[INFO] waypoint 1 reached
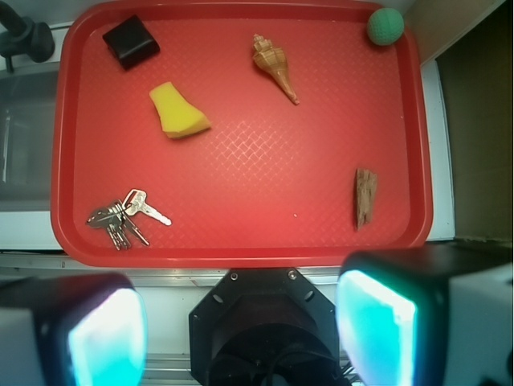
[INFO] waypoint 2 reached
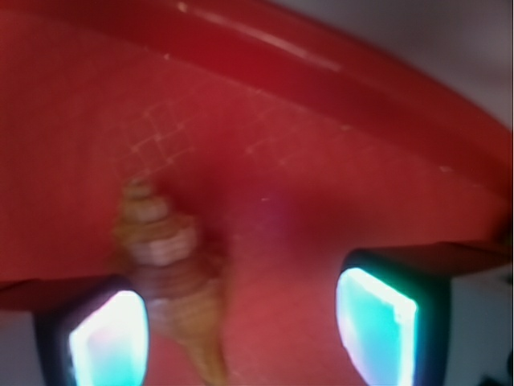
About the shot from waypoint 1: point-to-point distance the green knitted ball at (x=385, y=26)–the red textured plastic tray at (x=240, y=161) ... 9.0 inches
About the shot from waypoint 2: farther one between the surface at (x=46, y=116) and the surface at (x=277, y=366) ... the surface at (x=277, y=366)
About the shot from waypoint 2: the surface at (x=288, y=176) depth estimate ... 3.9 inches
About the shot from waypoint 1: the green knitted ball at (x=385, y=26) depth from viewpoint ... 11.3 inches
